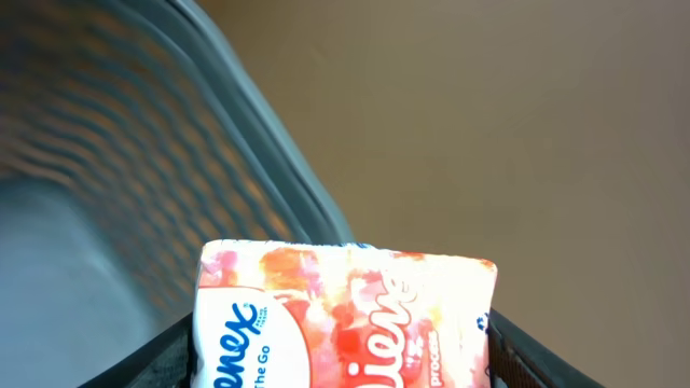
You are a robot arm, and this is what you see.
* **point-to-point distance the surface at (69, 279)–the surface at (278, 144):** 0.253 meters
* **the surface at (543, 218) distance from the surface at (21, 151):** 0.627 meters
* **the surface at (69, 279) range from camera:** 0.337 meters
* **depth at the surface at (520, 195):** 0.521 meters
* **camera range to the surface at (543, 218):** 0.519 meters
